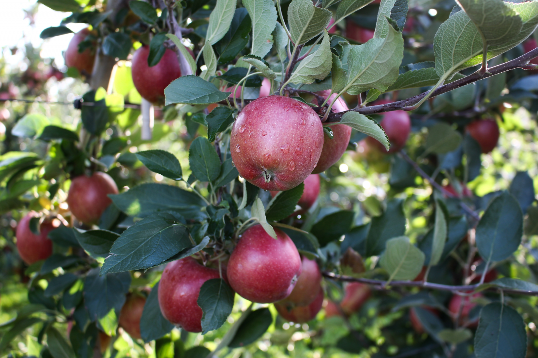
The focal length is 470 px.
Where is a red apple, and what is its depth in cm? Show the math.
Location: (276, 142)
Endpoints: (253, 184), (300, 102)
Span in pixels = √((300 − 253)² + (184 − 102)²) = 95 px
Actual span ≈ 6.9 cm
Depth = focal length × actual span / span in pixels = 470 × 6.9 / 95 = 34.1 cm
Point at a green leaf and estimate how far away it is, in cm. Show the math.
Location: (158, 201)
Endpoints: (110, 197), (205, 205)
Span in pixels = √((205 − 110)² + (205 − 197)²) = 95 px
Actual span ≈ 9.9 cm
Depth = focal length × actual span / span in pixels = 470 × 9.9 / 95 = 49.0 cm
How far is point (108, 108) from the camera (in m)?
0.68
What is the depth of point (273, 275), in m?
0.42
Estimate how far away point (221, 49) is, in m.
0.45
